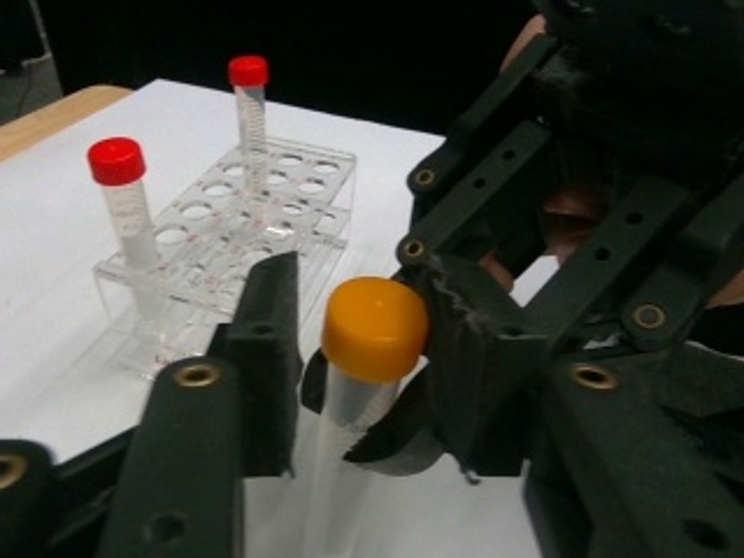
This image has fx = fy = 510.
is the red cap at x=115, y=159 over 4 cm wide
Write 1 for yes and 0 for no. 0
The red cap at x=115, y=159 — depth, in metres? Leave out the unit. 0.196
